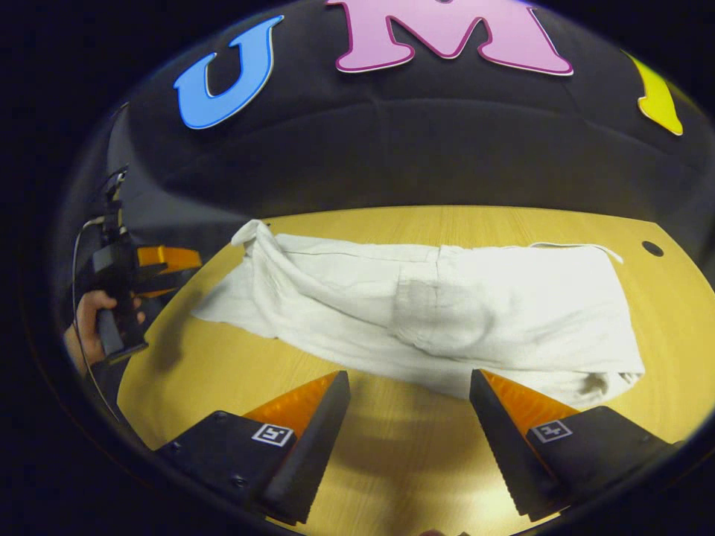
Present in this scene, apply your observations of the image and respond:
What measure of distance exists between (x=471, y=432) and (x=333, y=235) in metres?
0.41

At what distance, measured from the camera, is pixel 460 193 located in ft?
1.37

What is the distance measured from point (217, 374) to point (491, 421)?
318mm

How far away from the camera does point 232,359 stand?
0.27 metres

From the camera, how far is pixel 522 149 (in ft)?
0.93

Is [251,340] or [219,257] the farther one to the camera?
[219,257]

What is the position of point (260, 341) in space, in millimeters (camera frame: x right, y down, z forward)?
(-131, 105, 280)

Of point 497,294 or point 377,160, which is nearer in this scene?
point 497,294

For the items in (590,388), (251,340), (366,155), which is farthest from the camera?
(366,155)

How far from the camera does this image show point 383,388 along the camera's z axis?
190 mm

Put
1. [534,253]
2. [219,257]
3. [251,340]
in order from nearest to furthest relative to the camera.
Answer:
1. [534,253]
2. [251,340]
3. [219,257]

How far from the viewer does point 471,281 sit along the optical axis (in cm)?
21.4

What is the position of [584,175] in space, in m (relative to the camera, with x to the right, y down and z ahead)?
(0.410, -0.212, 0.258)

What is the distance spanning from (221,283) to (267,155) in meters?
0.31

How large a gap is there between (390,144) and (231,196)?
0.46 m

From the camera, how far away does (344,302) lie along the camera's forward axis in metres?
0.26

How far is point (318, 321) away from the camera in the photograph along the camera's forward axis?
0.27 metres

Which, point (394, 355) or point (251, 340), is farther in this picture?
point (251, 340)

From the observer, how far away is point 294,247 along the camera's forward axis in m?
0.40

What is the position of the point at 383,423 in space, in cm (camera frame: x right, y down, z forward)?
(1.4, 15.0, 16.1)

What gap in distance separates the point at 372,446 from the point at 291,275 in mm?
244

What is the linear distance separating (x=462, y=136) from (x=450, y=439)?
1.505 feet

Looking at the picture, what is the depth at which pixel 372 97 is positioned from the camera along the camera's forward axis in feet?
1.00
